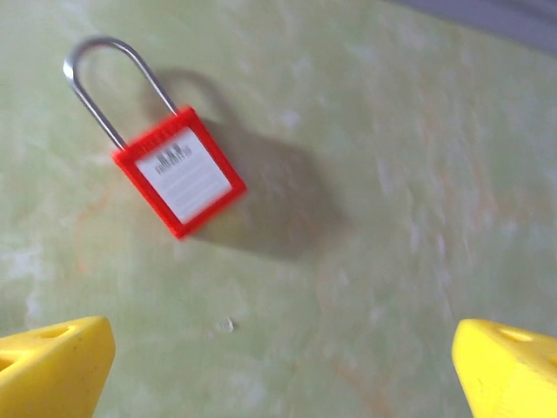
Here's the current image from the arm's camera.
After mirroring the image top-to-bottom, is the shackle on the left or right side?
Left
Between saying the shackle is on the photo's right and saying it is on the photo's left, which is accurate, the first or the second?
The second
